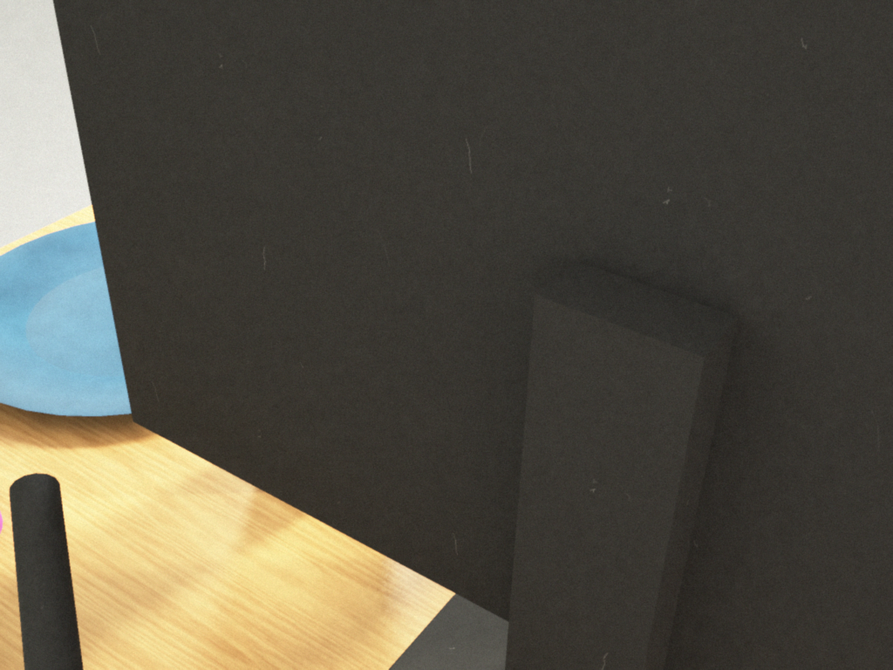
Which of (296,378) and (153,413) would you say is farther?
(153,413)

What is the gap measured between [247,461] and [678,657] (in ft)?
0.726

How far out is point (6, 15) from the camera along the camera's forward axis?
11.435 feet

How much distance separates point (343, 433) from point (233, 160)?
0.124m

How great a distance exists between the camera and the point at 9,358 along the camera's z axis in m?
0.746

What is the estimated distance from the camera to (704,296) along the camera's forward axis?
1.063 feet

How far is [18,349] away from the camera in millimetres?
759

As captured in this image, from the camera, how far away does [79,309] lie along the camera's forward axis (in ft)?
2.647

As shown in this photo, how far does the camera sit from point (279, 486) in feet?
1.668

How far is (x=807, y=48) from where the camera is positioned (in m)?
0.272

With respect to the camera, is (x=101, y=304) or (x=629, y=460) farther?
(x=101, y=304)

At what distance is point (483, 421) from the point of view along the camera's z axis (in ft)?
1.332

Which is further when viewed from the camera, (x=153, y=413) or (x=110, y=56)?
(x=153, y=413)

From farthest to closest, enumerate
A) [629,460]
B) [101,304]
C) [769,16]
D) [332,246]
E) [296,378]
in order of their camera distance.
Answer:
[101,304]
[296,378]
[332,246]
[629,460]
[769,16]

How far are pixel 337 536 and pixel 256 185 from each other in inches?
10.79

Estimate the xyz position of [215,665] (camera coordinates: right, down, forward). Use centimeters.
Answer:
(-11.8, 16.9, 55.1)

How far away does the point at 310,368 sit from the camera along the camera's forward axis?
45.1 cm

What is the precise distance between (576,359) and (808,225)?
7.8 centimetres

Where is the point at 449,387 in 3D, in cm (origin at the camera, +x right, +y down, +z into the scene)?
(0.1, 2.0, 40.8)

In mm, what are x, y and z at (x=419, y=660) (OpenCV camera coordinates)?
(-13, 165, 543)

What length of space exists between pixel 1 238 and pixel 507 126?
221.8 centimetres

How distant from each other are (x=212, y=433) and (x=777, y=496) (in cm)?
28.1

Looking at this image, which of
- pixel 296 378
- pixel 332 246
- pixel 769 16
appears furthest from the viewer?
pixel 296 378
